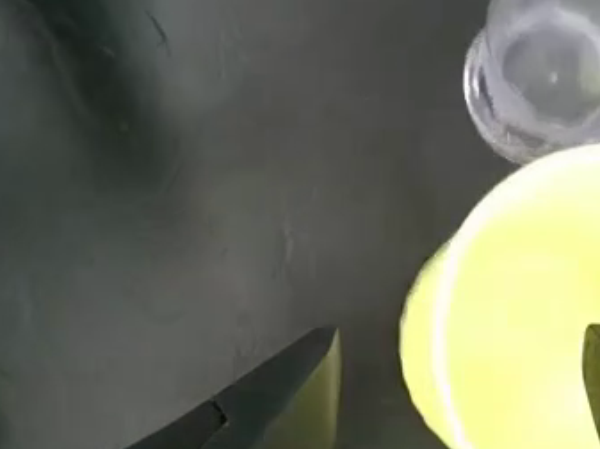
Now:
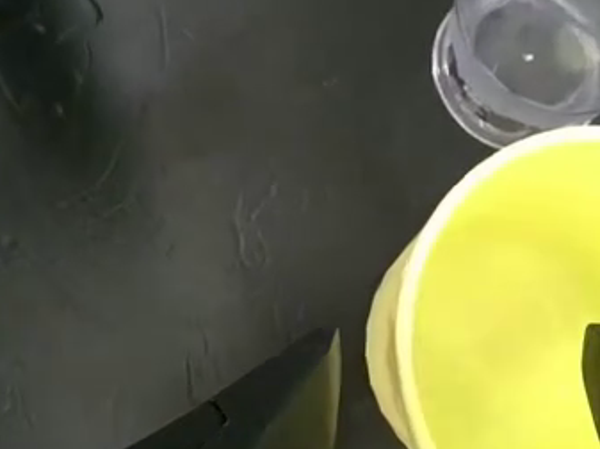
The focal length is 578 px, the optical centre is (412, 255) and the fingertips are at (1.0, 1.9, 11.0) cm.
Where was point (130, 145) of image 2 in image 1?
[188, 158]
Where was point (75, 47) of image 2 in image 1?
[140, 67]
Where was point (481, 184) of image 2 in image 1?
[505, 200]
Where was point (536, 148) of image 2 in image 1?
[556, 167]
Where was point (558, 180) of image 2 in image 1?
[576, 198]
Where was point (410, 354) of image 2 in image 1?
[444, 349]
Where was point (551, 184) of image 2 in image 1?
[569, 201]
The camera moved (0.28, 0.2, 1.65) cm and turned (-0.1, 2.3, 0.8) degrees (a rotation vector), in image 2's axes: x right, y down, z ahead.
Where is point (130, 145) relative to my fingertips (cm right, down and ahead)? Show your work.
In image 1: (188, 158)
Lens distortion: small
With the camera's turn undone = (188, 158) rotated by (0.1, -2.3, -0.8) degrees = (159, 159)
Disparity in x = 159 - 130 = 29 px
Pixels from centre = 159 - 412 = -253 px
Depth = (focal length * move right - pixels from centre * move ahead) / disparity = (578 * 0.28 - (-253) * 1.65) / 29 = (161.84 - (-417.45)) / 29 = 579.29 / 29 = 20.0 cm
Right of the camera = (x - centre x) * depth / focal length = (130 - 412) * 20.0 / 578 = -9.8 cm
Down from the camera = (y - centre y) * depth / focal length = (145 - 255) * 20.0 / 578 = -3.8 cm
Offset = (right, down, depth) - fingertips = (-9.8, -3.8, 20.0) - (1.0, 1.9, 11.0) = (-10.8, -5.7, 9.0) cm
Would closing now pinch that exact spot? no
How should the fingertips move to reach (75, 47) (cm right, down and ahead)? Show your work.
In image 1: (140, 67)
Lens distortion: small
With the camera's turn undone = (140, 67) rotated by (0.1, -2.3, -0.8) degrees = (108, 66)
Disparity in x = 108 - 75 = 33 px
Pixels from centre = 108 - 412 = -304 px
Depth = (focal length * move right - pixels from centre * move ahead) / disparity = (578 * 0.28 - (-304) * 1.65) / 33 = (161.84 - (-501.6)) / 33 = 663.44 / 33 = 20.1 cm
Right of the camera ≈ -11.9 cm
Down from the camera ≈ -7.3 cm
Offset = (right, down, depth) - fingertips = (-11.9, -7.3, 20.1) - (1.0, 1.9, 11.0) = (-12.9, -9.2, 9.1) cm
Would closing now pinch that exact spot? no
